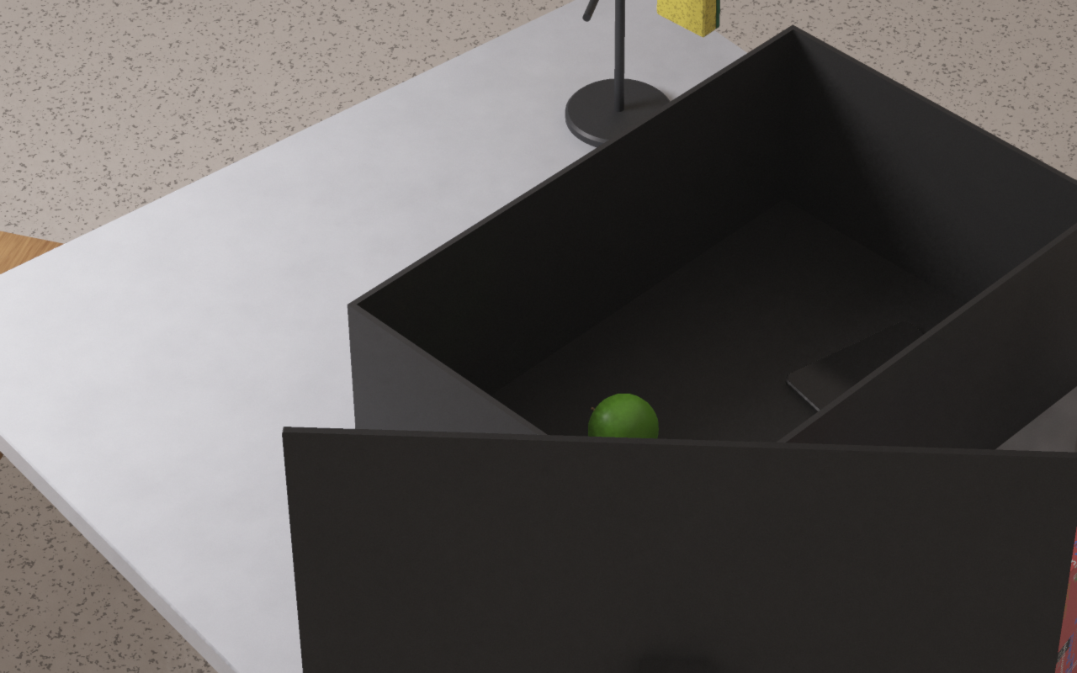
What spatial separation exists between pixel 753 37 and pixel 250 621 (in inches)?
76.30

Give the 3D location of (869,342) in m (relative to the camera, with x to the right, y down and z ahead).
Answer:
(0.326, 0.006, 3.054)

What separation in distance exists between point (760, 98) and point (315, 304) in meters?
0.493

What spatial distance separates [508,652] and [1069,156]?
211.5 centimetres

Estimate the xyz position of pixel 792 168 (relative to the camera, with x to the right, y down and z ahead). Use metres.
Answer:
(0.262, -0.173, 3.202)

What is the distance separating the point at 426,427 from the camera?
2788 millimetres

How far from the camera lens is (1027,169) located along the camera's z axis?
9.651 feet

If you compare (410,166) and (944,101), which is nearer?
(410,166)

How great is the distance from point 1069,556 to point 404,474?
49.2cm

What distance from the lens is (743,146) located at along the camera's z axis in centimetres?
313.0

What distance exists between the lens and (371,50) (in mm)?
4498

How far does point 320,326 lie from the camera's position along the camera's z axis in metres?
3.096

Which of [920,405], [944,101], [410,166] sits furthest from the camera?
[944,101]

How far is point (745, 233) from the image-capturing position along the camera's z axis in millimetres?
3195

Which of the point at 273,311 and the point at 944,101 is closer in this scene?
the point at 273,311

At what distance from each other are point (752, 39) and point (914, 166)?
1474mm

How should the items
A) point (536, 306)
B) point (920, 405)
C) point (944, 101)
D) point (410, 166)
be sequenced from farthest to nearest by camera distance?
point (944, 101), point (410, 166), point (536, 306), point (920, 405)

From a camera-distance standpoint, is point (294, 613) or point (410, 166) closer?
point (294, 613)

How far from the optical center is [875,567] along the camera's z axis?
2299 millimetres

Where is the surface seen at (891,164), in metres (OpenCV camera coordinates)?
(0.351, -0.171, 3.083)

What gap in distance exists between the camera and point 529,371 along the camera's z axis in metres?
3.039

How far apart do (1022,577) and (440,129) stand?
1205 millimetres

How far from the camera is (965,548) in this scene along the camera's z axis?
7.485 ft
